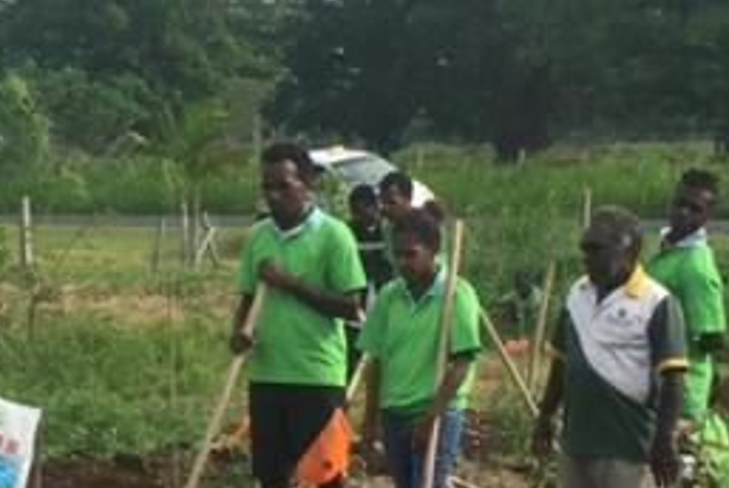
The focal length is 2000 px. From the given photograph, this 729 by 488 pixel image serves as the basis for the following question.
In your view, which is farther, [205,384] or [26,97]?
[26,97]

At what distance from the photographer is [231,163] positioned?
1598 cm

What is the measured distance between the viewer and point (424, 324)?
689 cm

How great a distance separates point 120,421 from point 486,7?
3267cm

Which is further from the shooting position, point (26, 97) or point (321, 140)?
point (321, 140)

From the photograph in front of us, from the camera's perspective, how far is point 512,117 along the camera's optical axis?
43862mm

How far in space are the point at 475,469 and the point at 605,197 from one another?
17275 mm

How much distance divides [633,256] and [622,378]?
373 mm

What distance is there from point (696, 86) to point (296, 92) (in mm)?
11057

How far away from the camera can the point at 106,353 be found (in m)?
13.1

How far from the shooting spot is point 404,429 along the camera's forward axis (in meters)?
6.95

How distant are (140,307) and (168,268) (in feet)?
13.7

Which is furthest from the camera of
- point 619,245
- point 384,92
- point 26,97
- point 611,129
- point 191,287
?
point 611,129

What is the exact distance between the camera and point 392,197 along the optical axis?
1015 cm

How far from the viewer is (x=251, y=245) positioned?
7294mm

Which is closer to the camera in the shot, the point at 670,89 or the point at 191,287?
the point at 191,287

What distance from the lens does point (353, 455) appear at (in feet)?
33.3

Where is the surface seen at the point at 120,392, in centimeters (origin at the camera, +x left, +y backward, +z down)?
(154, -1257, 94)

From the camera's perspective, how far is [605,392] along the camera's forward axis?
6.23 metres

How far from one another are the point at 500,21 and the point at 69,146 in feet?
33.5

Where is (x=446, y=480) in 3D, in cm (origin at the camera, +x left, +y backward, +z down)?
(-28, -694, 82)

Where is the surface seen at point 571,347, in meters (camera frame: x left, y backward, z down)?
(-0.65, -6.35, 0.33)

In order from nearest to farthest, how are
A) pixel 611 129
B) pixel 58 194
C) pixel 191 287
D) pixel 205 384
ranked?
pixel 205 384
pixel 191 287
pixel 58 194
pixel 611 129
